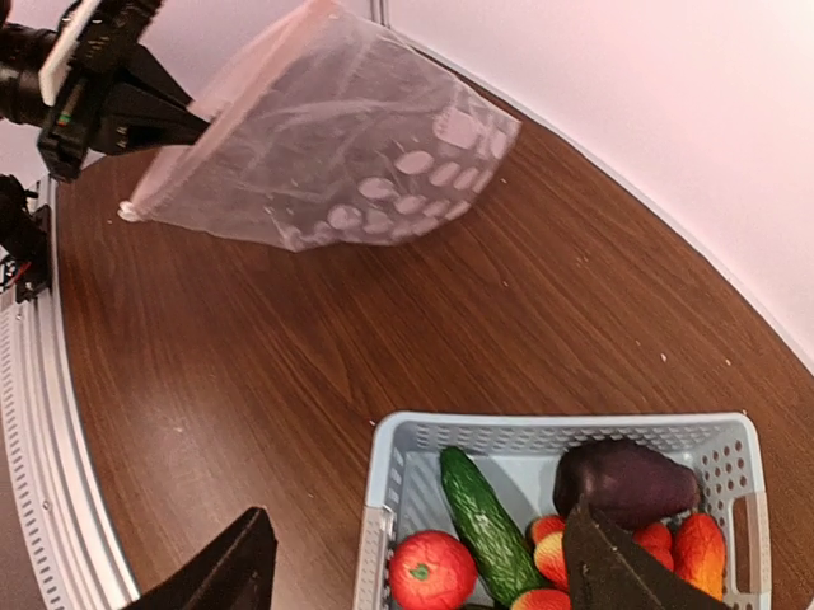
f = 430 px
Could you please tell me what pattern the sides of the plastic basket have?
rows of small holes
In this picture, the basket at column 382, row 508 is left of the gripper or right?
Left
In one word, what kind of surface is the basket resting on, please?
table
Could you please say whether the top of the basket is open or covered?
open, with no lid
